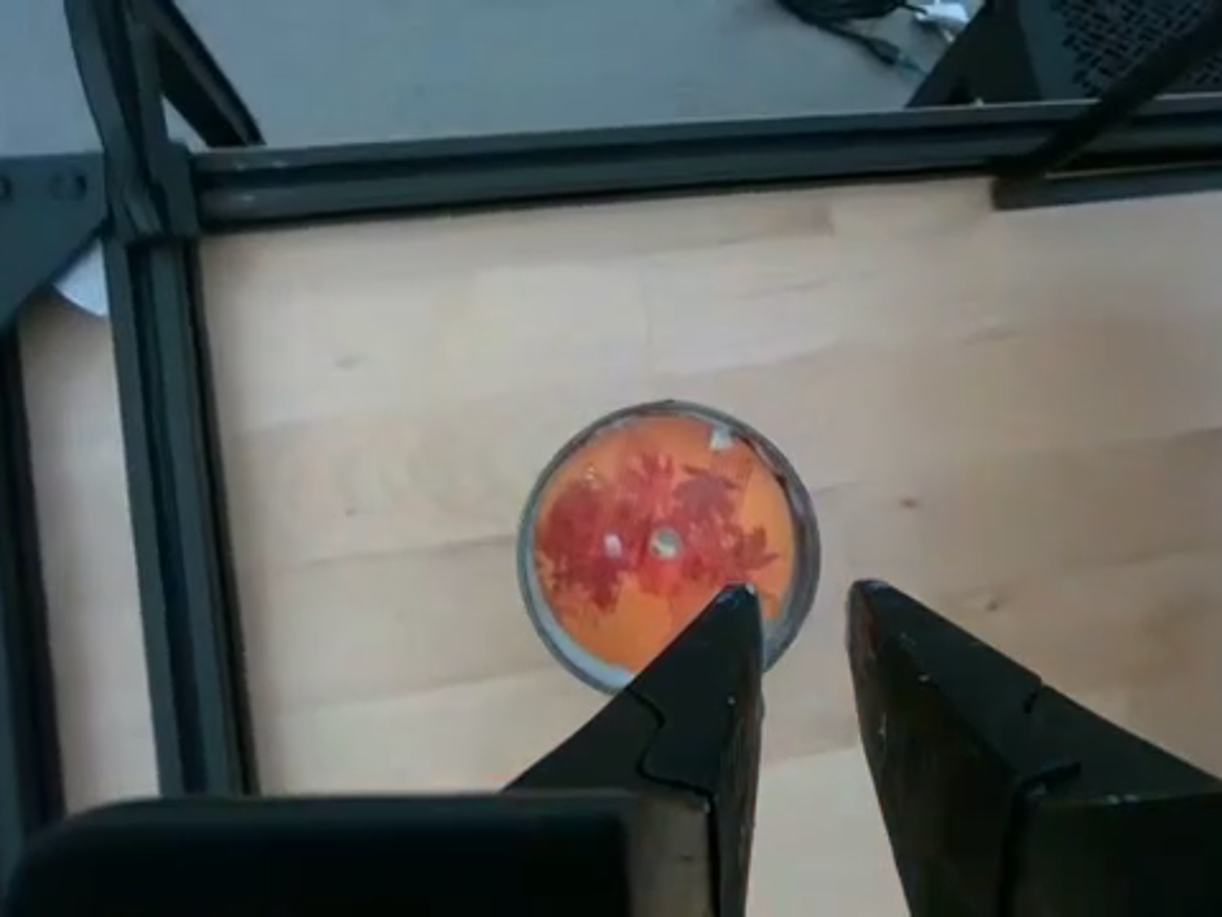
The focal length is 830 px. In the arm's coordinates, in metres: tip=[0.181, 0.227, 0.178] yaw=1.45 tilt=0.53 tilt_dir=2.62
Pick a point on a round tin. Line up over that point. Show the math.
Round tin: at (668, 513)
Going straight down, the gripper lands at: (667, 593)
Offset right in the image: about 0.000 m
Offset up in the image: about 0.022 m
Image right, in the arm's axes = (cos(yaw), sin(yaw)) = (cos(1.45), sin(1.45)) = (0.121, 0.993)
Image up, in the arm's axes = (-sin(yaw), cos(yaw)) = (-0.993, 0.121)
Move = offset right * image right + offset up * image up = 0.000 * (0.121, 0.993) + 0.022 * (-0.993, 0.121) = (-0.022, 0.003) m
Target = tip + move = (0.181, 0.227) + (-0.022, 0.003) = (0.159, 0.230) m
Length of the move = sqrt((-0.022)^2 + 0.003^2) = 0.022 m
Lined up before the move (within 0.02 m)? 0.022 >= 0.02, so no
